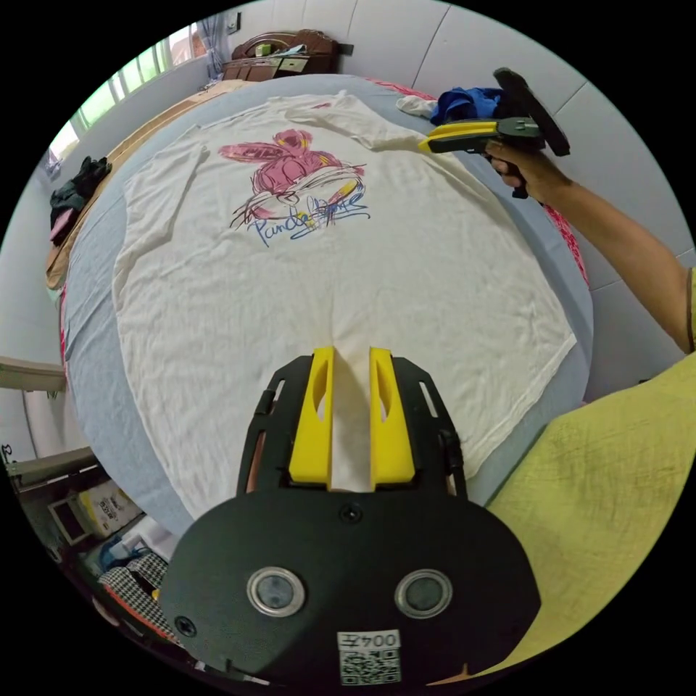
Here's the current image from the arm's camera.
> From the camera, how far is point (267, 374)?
0.170 m
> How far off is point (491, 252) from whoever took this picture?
0.224 m
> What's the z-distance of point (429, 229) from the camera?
0.212 m
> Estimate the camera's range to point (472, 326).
0.204 m
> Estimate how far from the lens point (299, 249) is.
0.186 m
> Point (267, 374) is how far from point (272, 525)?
0.143 m
